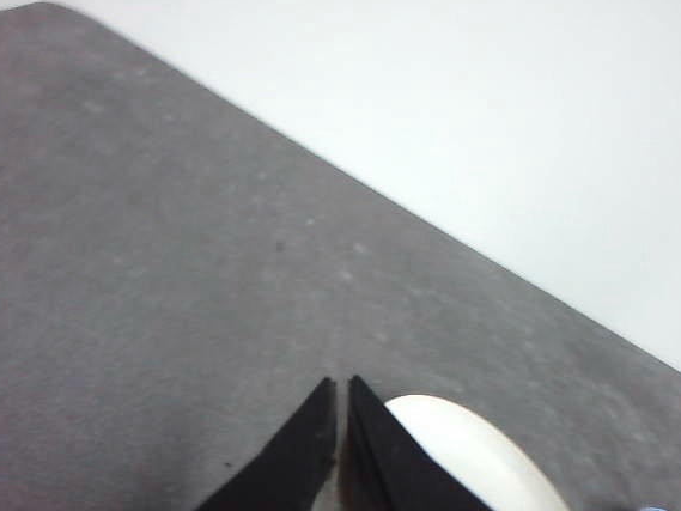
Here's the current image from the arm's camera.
Q: what is distance of the spot at (95, 29) to the camera
A: 64.6 cm, roughly.
Q: What is the distance between the camera and the white plate at (490, 466)?
A: 43.1 cm from the camera.
Q: Which is nearest the camera out of the spot at (625, 177) and the spot at (545, 397)?
A: That's the spot at (545, 397).
Q: What is the true 3D distance from the white plate at (490, 466) to the spot at (193, 32)?
A: My estimate is 57.9 cm.
Q: depth of the spot at (296, 482)
A: Estimated at 7.9 cm.
